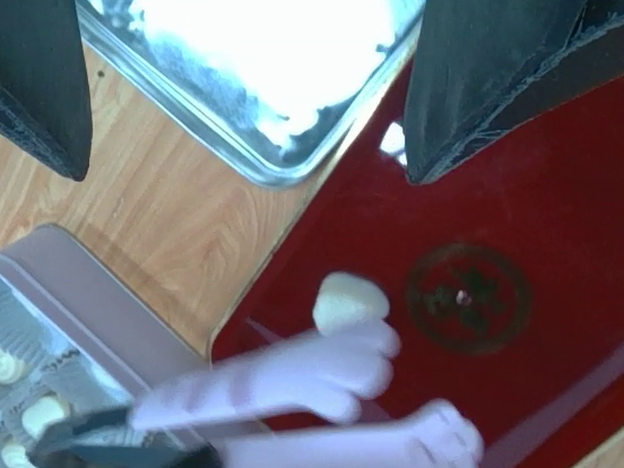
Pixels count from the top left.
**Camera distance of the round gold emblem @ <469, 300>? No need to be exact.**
34 cm

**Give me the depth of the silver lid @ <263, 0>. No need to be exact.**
32 cm

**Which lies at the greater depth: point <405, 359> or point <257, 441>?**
point <405, 359>

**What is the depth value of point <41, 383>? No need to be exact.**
41 cm

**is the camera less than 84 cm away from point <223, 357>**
yes

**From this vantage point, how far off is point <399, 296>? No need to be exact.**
35 cm

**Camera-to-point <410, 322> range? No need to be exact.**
35 cm

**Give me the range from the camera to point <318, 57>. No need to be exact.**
32 cm

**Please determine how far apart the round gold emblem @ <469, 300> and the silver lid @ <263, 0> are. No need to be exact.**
16 cm

